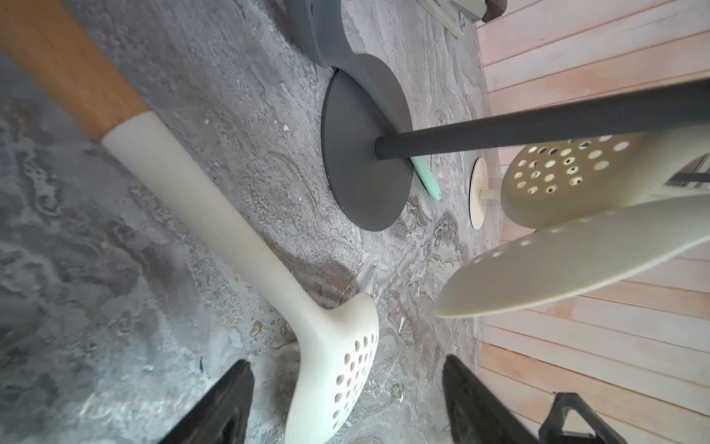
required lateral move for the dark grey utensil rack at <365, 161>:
Right.
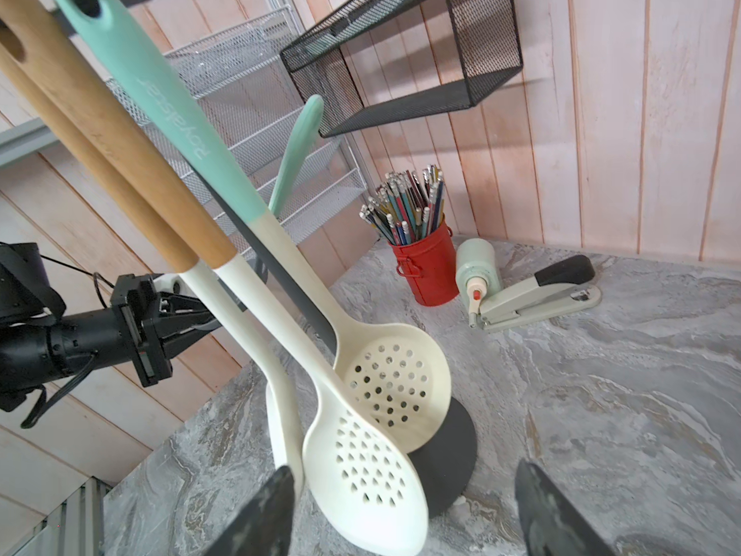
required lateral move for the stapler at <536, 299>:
Right.
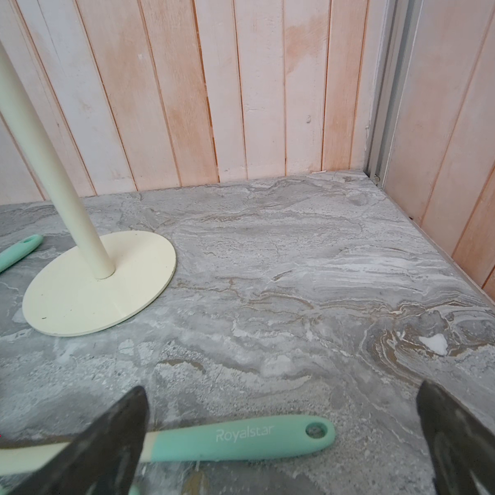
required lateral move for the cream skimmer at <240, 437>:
Left.
